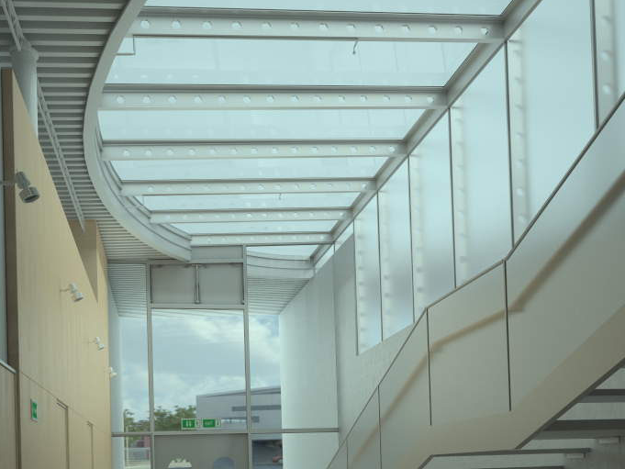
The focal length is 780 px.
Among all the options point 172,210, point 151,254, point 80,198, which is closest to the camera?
point 80,198

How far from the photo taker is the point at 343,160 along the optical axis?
13248 mm

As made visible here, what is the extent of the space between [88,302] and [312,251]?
6.86 meters

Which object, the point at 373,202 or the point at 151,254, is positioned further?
the point at 151,254

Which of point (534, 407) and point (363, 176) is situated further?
point (363, 176)

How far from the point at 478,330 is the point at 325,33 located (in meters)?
4.45

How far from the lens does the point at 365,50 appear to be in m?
9.82

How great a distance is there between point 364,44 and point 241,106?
1715 mm

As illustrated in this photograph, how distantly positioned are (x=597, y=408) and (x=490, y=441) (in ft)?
6.53

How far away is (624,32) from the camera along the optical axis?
23.1ft

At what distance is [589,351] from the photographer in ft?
13.3

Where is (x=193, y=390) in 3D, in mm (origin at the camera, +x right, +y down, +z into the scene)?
(-2475, 3145, 15927)

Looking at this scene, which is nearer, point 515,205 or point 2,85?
point 2,85

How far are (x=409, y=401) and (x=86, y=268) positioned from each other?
25.9 ft

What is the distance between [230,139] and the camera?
12008 mm

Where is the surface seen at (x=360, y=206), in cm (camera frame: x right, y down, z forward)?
(90, -47, 1526)

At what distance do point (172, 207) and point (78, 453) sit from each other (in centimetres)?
684

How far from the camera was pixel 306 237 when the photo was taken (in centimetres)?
1777

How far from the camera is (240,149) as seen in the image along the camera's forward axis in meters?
12.1

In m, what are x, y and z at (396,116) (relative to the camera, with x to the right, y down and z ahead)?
(1.18, -1.57, 11.73)

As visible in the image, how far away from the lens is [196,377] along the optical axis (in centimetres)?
1603

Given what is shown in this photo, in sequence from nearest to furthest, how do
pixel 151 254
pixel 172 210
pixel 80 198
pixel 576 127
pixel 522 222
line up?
pixel 576 127
pixel 522 222
pixel 80 198
pixel 172 210
pixel 151 254

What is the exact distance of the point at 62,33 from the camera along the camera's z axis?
7.84 metres
